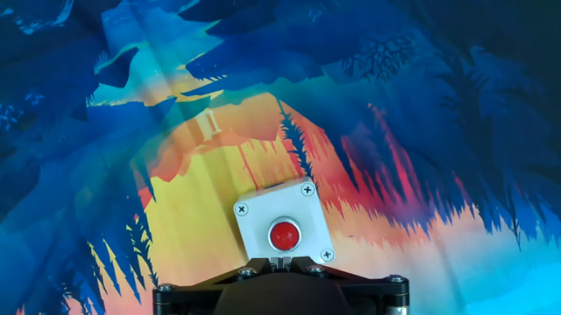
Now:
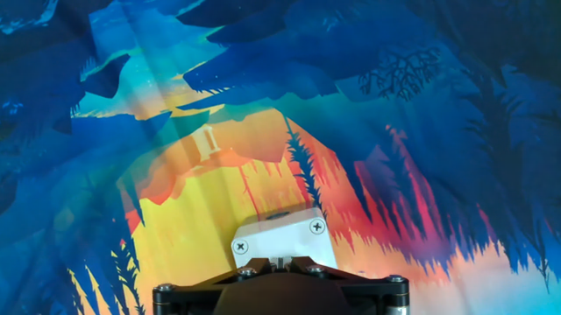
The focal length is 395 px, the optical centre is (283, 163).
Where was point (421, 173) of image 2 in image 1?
[401, 146]
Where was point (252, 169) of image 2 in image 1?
[249, 147]
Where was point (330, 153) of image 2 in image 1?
[319, 130]
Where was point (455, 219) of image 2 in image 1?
[433, 185]
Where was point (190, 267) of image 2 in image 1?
[198, 237]
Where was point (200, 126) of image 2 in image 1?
[202, 110]
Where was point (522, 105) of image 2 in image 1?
[490, 81]
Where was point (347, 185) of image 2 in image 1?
[335, 159]
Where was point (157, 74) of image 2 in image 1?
[163, 65]
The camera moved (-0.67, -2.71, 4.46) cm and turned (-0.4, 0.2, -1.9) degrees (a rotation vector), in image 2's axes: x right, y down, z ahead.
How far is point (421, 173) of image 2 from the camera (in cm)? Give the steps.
Match in image 1: (401, 146)
Lens distortion: small
Without the rotation = (401, 146) rotated by (0.4, -0.2, 1.9) degrees = (400, 147)
Parallax in y = 147 − 173 = -26 px
Pixels from centre = 147 − 163 = -16 px
Depth = (focal length × move down − pixels from centre × move ahead) / parallax = (395 × (-2.71) − (-16) × 4.46) / (-26) = (-1070.45 − (-71.36)) / (-26) = -999.09 / (-26) = 38.4 cm
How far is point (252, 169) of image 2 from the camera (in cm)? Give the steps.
Match in image 1: (249, 147)
Lens distortion: small
Without the rotation = (249, 147) rotated by (0.4, -0.2, 1.9) degrees = (248, 143)
Parallax in y = 143 − 169 = -26 px
Pixels from centre = 143 − 163 = -20 px
Depth = (focal length × move down − pixels from centre × move ahead) / parallax = (395 × (-2.71) − (-20) × 4.46) / (-26) = (-1070.45 − (-89.2)) / (-26) = -981.25 / (-26) = 37.7 cm
